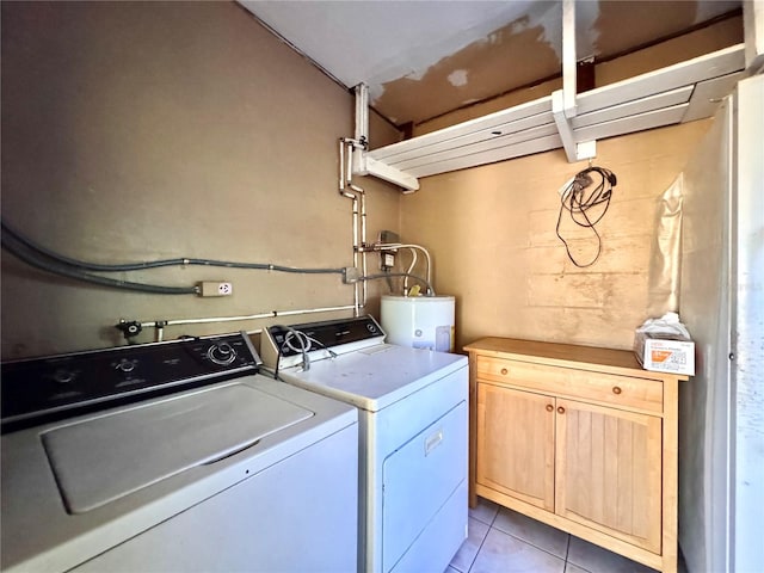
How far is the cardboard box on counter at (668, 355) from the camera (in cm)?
123.0
